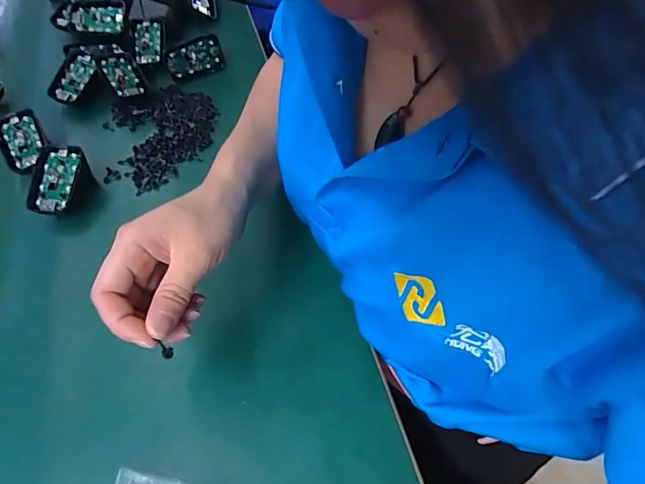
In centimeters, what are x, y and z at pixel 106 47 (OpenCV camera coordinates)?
(-26.8, -24.1, 53.6)

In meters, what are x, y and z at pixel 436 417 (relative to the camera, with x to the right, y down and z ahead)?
(0.081, 0.125, 0.311)

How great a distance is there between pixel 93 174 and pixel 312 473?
35.1cm

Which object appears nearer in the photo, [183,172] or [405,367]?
[405,367]

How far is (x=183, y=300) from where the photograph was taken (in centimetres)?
26.8

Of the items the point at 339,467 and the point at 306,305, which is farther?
the point at 306,305

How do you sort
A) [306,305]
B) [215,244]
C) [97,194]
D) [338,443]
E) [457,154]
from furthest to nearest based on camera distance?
[97,194], [306,305], [338,443], [215,244], [457,154]

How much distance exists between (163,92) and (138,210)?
174 millimetres

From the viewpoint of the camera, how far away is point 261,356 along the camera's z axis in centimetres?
34.5

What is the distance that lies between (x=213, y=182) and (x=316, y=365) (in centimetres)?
16.0

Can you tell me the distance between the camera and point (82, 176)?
1.390 ft

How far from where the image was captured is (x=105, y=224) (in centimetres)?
42.4

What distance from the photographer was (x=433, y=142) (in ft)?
0.527

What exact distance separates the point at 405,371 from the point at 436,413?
0.035m

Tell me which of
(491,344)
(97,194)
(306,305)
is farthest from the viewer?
(97,194)

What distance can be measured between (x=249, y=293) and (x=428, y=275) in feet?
0.678

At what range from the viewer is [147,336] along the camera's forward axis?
251 millimetres

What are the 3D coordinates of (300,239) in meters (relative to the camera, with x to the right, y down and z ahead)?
(-0.019, -0.002, 0.389)

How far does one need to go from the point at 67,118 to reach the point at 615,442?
56.9 cm

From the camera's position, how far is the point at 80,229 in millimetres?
414

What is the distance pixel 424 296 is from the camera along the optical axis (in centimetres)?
20.6

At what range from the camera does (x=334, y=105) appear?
8.57 inches
